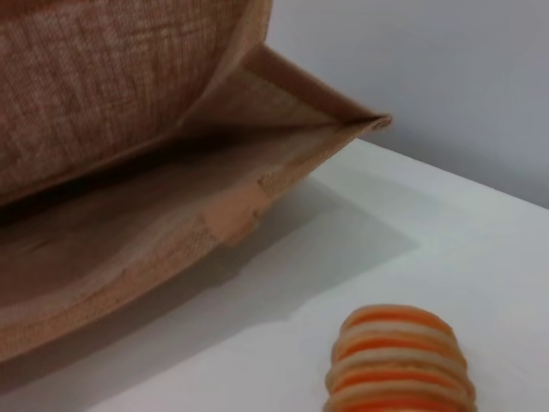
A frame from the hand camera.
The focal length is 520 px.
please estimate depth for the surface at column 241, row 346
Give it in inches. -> 10.8 in
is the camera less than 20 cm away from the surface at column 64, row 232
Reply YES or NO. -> NO
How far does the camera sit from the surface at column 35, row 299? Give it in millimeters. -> 309 mm
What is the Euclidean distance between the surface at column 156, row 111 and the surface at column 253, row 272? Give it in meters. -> 0.141 m
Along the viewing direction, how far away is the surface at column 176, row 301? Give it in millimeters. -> 310 mm
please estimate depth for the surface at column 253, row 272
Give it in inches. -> 12.9 in
